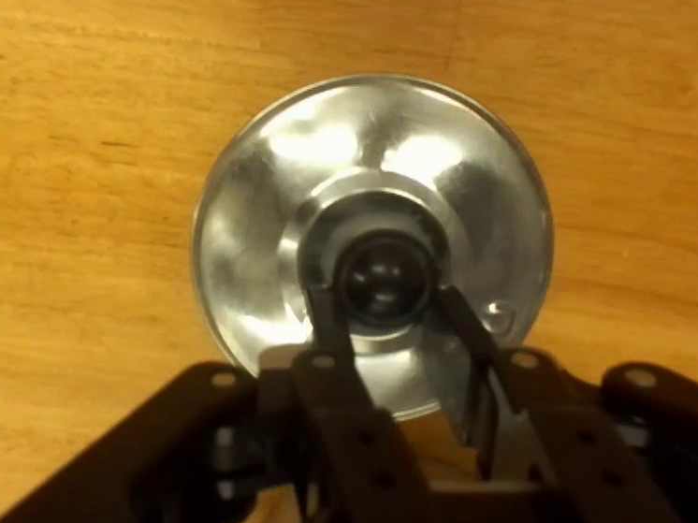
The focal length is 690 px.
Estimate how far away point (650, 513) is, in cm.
8.1
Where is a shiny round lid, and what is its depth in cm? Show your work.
Position in the image: (376, 154)
Edges: (193, 235), (546, 198)
Span in the image = √((546 − 193)² + (235 − 198)²) = 355 px
True span ≈ 9.6 cm
Distance = focal length × true span / span in the image = 690 × 9.6 / 355 = 18.7 cm
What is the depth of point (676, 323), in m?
0.250
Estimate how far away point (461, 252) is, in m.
0.184
